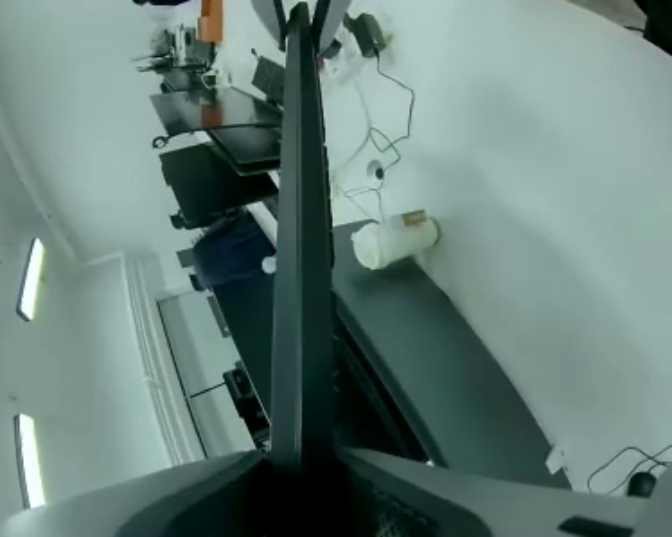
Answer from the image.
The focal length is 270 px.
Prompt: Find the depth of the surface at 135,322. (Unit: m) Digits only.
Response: 3.23

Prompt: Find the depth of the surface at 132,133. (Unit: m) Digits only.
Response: 2.94

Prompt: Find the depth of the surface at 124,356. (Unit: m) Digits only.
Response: 2.88

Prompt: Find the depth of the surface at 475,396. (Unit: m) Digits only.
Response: 0.47

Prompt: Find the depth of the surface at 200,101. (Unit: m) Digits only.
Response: 0.93

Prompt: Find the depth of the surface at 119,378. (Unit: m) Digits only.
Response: 2.65

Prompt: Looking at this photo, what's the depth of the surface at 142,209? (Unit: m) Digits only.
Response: 3.72

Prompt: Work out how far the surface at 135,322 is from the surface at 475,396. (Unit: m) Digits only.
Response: 4.23

